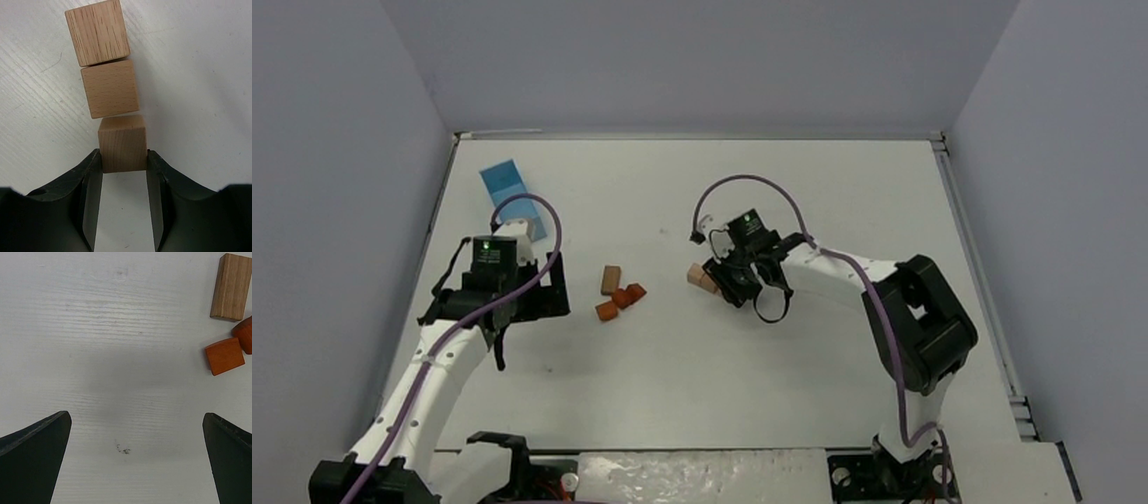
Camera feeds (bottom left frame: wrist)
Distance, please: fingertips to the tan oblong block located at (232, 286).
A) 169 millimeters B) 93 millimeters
A
